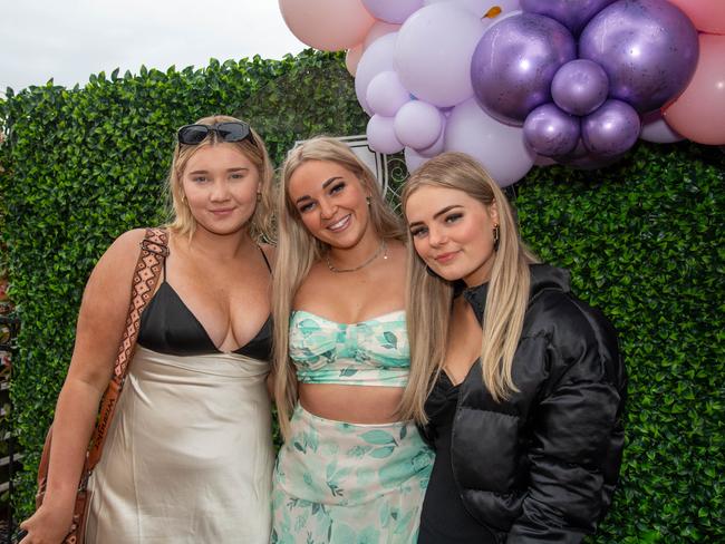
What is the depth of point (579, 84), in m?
1.68
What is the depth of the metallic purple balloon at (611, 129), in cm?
172.6
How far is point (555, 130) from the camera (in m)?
1.78
